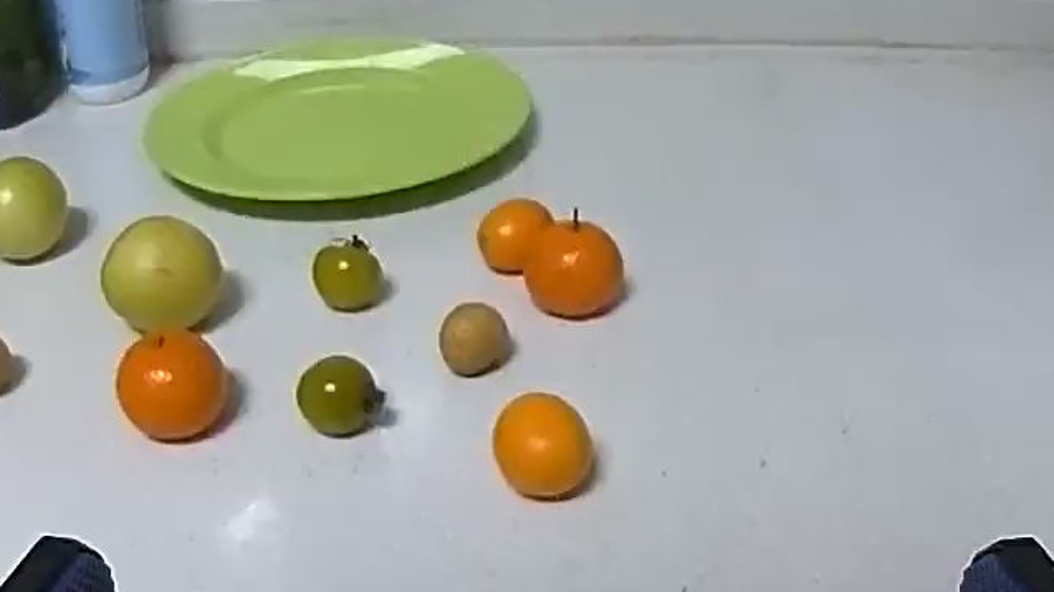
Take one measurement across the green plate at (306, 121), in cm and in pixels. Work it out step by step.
Real size ~ 22.2 cm
Edge pixels: (145, 129), (530, 112)
Apparent size = sqrt((530 - 145)**2 + (129 - 112)**2) = 385 px
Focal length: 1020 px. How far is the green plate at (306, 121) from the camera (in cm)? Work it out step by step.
Distance = focal length * real size / apparent size = 1020 * 22.2 / 385 = 58.8 cm
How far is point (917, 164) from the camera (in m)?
0.56
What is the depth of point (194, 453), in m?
0.35
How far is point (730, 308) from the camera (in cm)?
43.3
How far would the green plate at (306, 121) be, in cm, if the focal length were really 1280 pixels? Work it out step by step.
Distance = focal length * real size / apparent size = 1280 * 22.2 / 385 = 73.8 cm
